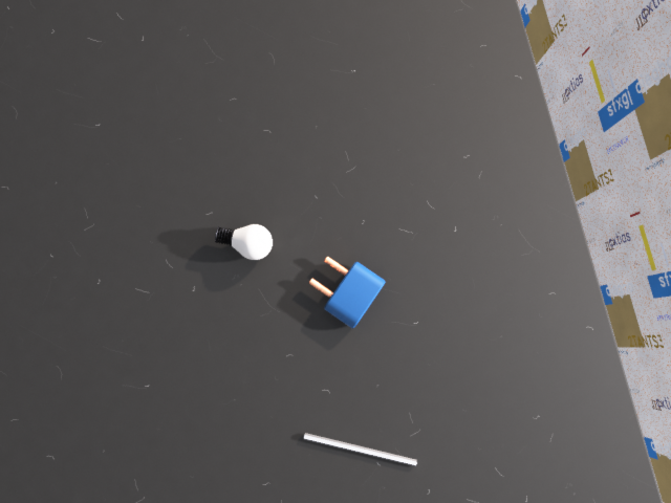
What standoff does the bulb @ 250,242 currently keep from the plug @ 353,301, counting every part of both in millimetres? About 35 mm
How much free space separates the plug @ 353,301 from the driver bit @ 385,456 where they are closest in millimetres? About 77 mm
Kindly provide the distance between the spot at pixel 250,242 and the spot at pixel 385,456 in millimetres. About 173 mm
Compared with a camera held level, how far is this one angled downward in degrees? About 82°
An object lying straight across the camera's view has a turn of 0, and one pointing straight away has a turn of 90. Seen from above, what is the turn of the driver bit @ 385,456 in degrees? About 13°
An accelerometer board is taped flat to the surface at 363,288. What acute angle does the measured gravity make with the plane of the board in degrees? About 90°
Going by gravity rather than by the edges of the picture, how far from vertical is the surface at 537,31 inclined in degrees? About 0°
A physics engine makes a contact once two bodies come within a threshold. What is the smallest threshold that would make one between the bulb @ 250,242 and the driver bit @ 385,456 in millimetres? About 124 mm
